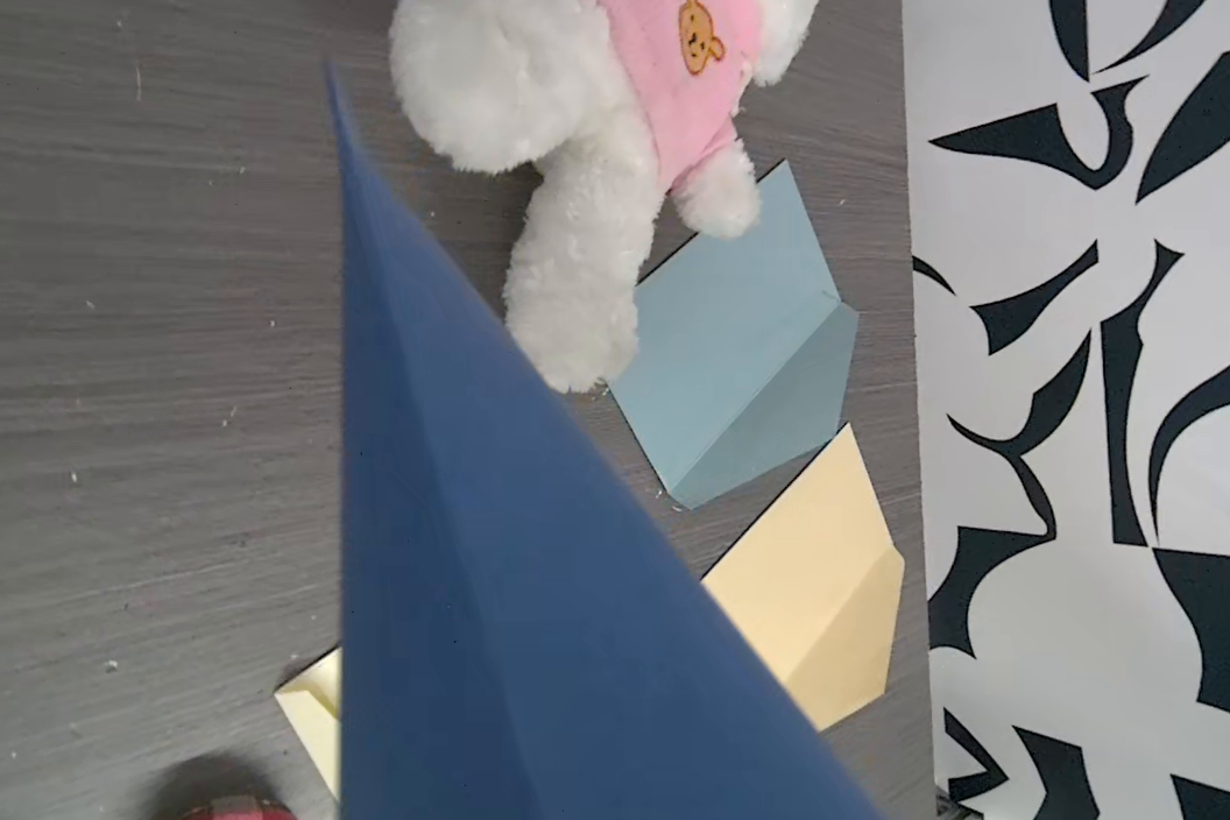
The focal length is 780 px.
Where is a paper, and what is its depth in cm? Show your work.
Position in the image: (735, 382)
Edges: (684, 246), (787, 459)
Apparent size = √((787 - 684)² + (459 - 246)²) = 237 px
True size ≈ 14.9 cm
Distance = focal length × true size / apparent size = 780 × 14.9 / 237 = 49.0 cm
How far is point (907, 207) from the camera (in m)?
0.663
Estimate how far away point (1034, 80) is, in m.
0.635
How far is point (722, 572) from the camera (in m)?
0.523
